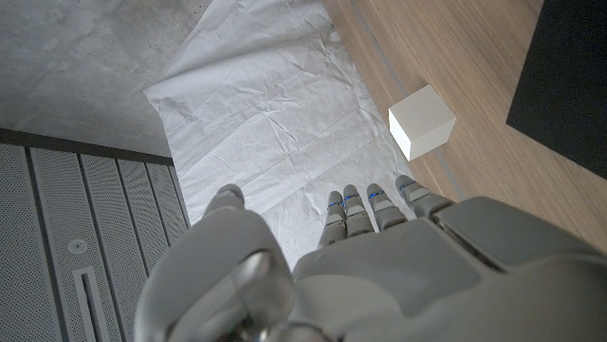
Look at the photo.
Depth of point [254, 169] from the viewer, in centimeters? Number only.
80.2
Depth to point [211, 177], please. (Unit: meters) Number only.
0.860
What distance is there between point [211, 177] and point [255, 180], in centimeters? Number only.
20.7
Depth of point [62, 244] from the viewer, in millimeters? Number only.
1038
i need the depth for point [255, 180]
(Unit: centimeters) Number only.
79.6
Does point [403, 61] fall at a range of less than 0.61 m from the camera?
Yes.
